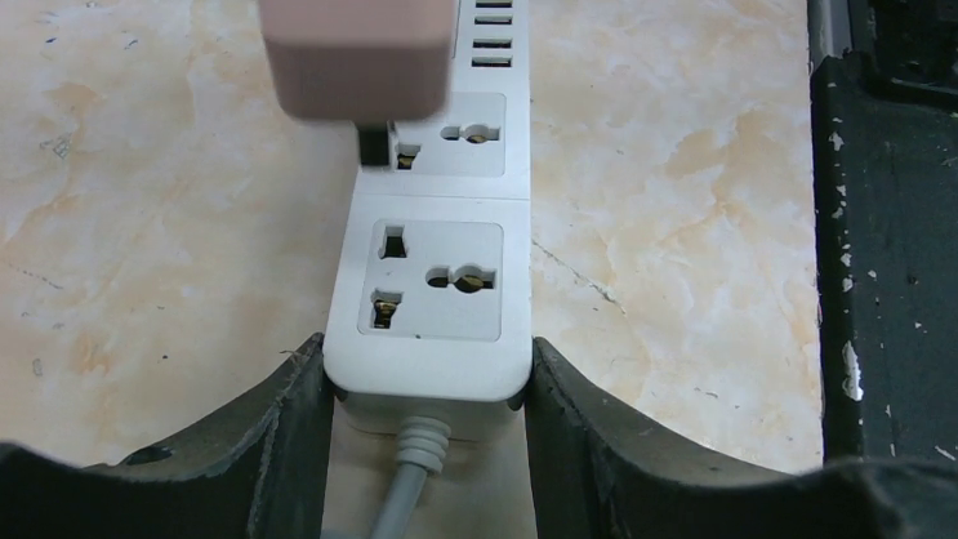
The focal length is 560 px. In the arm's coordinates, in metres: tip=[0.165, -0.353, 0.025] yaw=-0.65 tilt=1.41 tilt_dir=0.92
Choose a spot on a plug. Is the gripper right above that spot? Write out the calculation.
Plug: at (352, 38)
Spot straight below the gripper: (429, 348)
Error right in the image ≈ -0.007 m
Error up in the image ≈ 0.001 m
Image right, in the arm's axes = (cos(yaw), sin(yaw)) = (cos(-0.65), sin(-0.65)) = (0.796, -0.605)
Image up, in the arm's axes = (-sin(yaw), cos(yaw)) = (0.605, 0.796)
Move = error right · image right + error up · image up = -0.007 · (0.796, -0.605) + 0.001 · (0.605, 0.796) = (-0.005, 0.005) m
Target = tip + move = (0.165, -0.353) + (-0.005, 0.005) = (0.160, -0.348) m
Distance to move = √((-0.005)² + 0.005²) = 0.007 m
Lined up (within 0.02 m)? 0.007 < 0.02, so yes
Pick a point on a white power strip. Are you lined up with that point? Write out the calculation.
White power strip: at (428, 295)
Spot straight below the gripper: (429, 348)
Error right in the image ≈ 0.001 m
Error up in the image ≈ 0.004 m
Image right, in the arm's axes = (cos(yaw), sin(yaw)) = (cos(-0.65), sin(-0.65)) = (0.796, -0.605)
Image up, in the arm's axes = (-sin(yaw), cos(yaw)) = (0.605, 0.796)
Move = error right · image right + error up · image up = 0.001 · (0.796, -0.605) + 0.004 · (0.605, 0.796) = (0.003, 0.003) m
Target = tip + move = (0.165, -0.353) + (0.003, 0.003) = (0.168, -0.350) m
Distance to move = √(0.003² + 0.003²) = 0.004 m
Lined up (within 0.02 m)? 0.004 < 0.02, so yes
